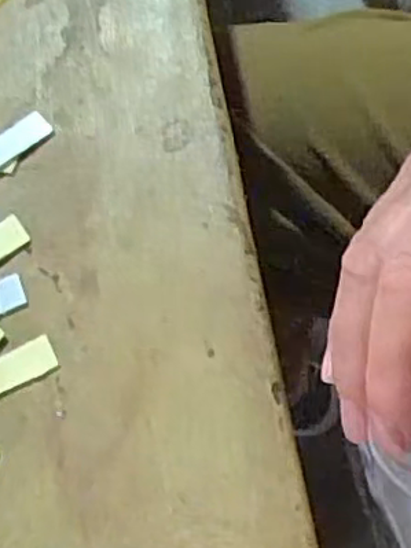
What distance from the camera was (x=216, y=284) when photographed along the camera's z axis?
0.27m

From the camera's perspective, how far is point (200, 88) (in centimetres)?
29.0

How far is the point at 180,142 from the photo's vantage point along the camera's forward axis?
283 millimetres

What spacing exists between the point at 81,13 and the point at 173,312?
4.71 inches

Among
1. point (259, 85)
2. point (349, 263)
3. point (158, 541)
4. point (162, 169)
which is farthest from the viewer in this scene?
point (259, 85)

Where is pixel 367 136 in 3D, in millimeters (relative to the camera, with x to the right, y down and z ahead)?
(82, -69, 409)

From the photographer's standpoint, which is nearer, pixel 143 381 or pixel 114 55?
pixel 143 381

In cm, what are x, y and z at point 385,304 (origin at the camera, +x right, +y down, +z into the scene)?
(4.4, 0.7, 20.0)

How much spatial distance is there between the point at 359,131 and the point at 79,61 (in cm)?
16.5

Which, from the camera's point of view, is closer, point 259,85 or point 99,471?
point 99,471

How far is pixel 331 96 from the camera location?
40.7 cm

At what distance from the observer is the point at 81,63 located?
0.30 meters

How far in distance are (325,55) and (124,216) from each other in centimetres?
18.5

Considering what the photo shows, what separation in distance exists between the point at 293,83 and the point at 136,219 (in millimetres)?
166

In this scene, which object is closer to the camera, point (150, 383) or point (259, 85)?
point (150, 383)

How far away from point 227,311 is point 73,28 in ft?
0.40

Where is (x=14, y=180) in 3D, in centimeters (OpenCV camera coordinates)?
(-6.5, -3.2, 28.8)

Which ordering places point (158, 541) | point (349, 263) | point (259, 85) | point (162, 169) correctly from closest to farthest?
point (349, 263), point (158, 541), point (162, 169), point (259, 85)

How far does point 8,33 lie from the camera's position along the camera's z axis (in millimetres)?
306

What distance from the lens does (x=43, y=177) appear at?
286 mm

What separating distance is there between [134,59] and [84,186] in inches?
2.02

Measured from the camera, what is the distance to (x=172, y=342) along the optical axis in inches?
10.31

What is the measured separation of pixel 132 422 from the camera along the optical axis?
10.10 inches
